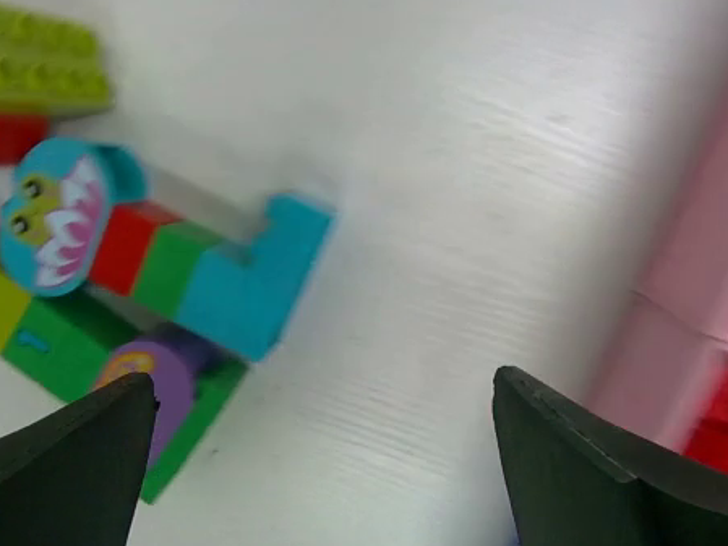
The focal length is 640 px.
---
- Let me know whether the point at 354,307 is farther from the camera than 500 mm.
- Nope
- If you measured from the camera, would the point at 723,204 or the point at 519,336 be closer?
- The point at 723,204
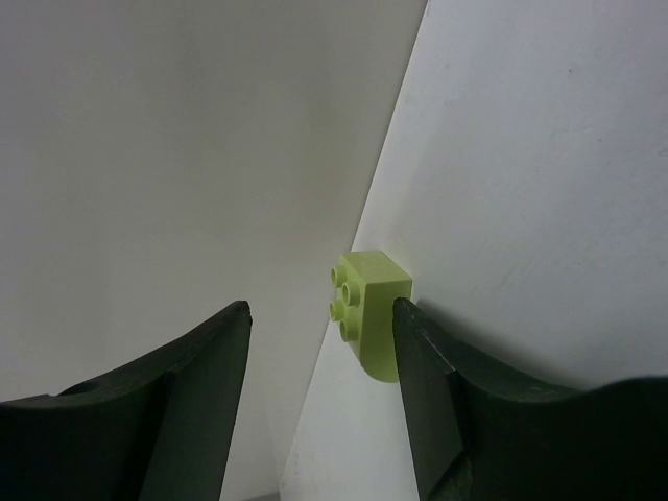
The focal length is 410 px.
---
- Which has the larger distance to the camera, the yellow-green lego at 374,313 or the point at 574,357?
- The yellow-green lego at 374,313
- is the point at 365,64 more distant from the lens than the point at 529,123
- Yep
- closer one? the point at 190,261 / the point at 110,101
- The point at 110,101
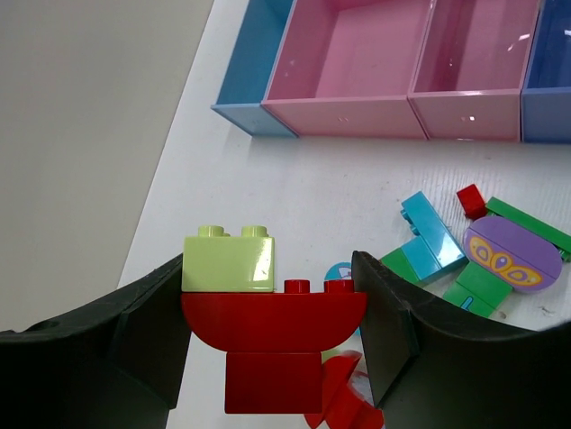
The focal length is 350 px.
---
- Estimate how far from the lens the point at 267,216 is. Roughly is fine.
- 410 mm
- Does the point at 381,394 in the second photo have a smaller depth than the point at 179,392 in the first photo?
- Yep
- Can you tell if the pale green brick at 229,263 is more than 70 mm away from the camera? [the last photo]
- Yep
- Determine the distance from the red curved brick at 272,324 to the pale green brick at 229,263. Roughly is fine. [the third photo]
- 25 mm
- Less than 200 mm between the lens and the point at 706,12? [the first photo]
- Nope
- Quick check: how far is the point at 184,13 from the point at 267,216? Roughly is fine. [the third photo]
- 375 mm
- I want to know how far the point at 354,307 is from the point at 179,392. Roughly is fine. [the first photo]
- 79 mm
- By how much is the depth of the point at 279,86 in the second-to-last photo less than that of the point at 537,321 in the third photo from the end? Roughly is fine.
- 121 mm
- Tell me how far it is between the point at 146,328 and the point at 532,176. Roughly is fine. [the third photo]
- 302 mm
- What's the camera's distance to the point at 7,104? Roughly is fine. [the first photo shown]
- 211 mm
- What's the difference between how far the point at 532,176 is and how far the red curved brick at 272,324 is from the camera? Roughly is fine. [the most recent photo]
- 157 mm
